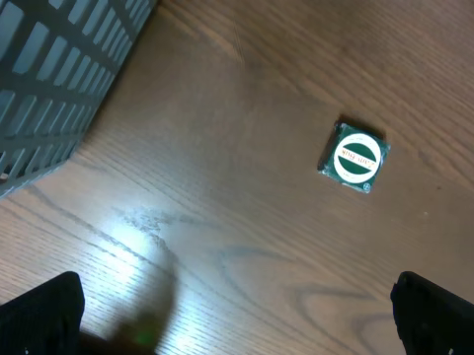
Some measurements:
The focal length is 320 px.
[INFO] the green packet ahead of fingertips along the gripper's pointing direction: 26.3cm
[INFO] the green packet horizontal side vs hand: right
